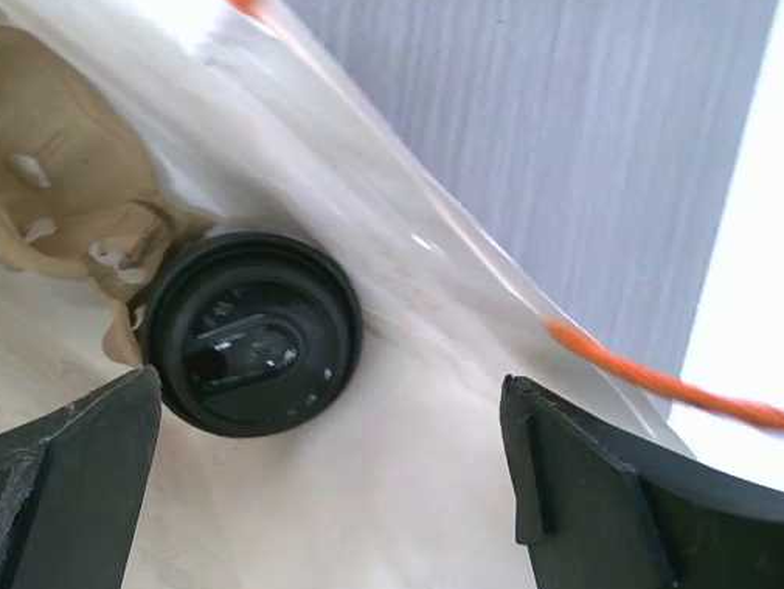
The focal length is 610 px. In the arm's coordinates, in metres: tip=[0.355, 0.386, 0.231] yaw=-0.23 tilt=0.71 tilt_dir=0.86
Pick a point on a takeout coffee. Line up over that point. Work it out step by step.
Takeout coffee: at (249, 333)
Going straight down, the gripper lands at: (243, 301)
Gap right in the image ≈ 0.002 m
Gap up in the image ≈ -0.013 m
Image right, in the arm's axes = (cos(yaw), sin(yaw)) = (cos(-0.23), sin(-0.23)) = (0.974, -0.228)
Image up, in the arm's axes = (-sin(yaw), cos(yaw)) = (0.228, 0.974)
Move = gap right · image right + gap up · image up = 0.002 · (0.974, -0.228) + (-0.013) · (0.228, 0.974) = (-0.001, -0.013) m
New position = tip + move = (0.355, 0.386) + (-0.001, -0.013) = (0.354, 0.373) m
Length of the move = √((-0.001)² + (-0.013)²) = 0.013 m
Lined up to begin with (within 0.02 m)? 0.013 < 0.02, so yes
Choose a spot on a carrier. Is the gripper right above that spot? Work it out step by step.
Carrier: at (11, 143)
Going straight down, the gripper lands at: (243, 301)
Gap right in the image ≈ -0.085 m
Gap up in the image ≈ 0.059 m
Image right, in the arm's axes = (cos(yaw), sin(yaw)) = (cos(-0.23), sin(-0.23)) = (0.974, -0.228)
Image up, in the arm's axes = (-sin(yaw), cos(yaw)) = (0.228, 0.974)
Move = gap right · image right + gap up · image up = -0.085 · (0.974, -0.228) + 0.059 · (0.228, 0.974) = (-0.069, 0.077) m
New position = tip + move = (0.355, 0.386) + (-0.069, 0.077) = (0.286, 0.463) m
Length of the move = √((-0.069)² + 0.077²) = 0.103 m
Lined up (within 0.02 m)? 0.103 ≥ 0.02, so no
